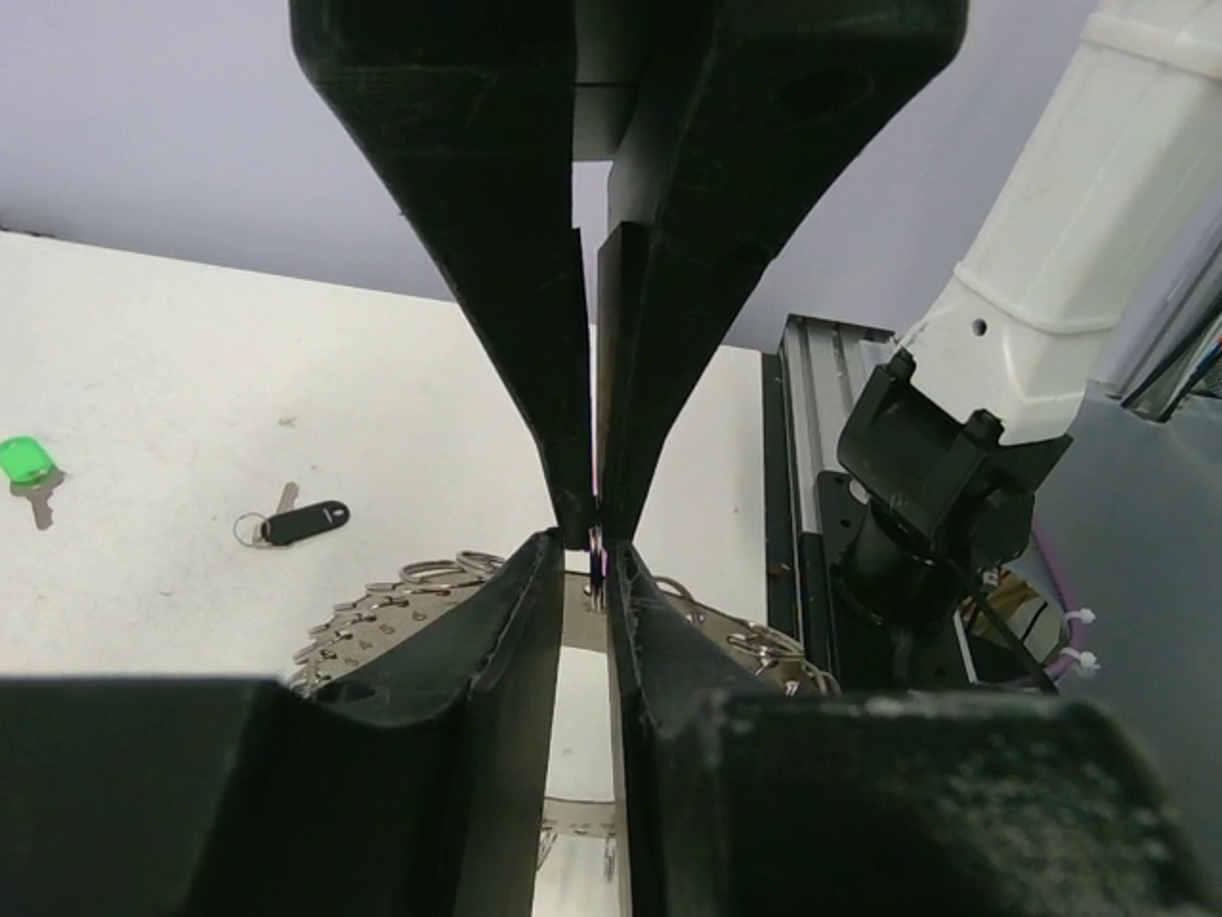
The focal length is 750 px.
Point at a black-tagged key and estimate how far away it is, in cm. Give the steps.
Position in the image: (291, 526)
Edges: (260, 536), (348, 511)
Size in the image = sqrt((348 - 260)^2 + (536 - 511)^2) = 91 px
Physical size ≈ 4.9 cm
Depth = focal length * physical size / size in the image = 750 * 4.9 / 91 = 40.4 cm
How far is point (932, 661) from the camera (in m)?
0.391
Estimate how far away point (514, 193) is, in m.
0.078
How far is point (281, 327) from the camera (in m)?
0.574
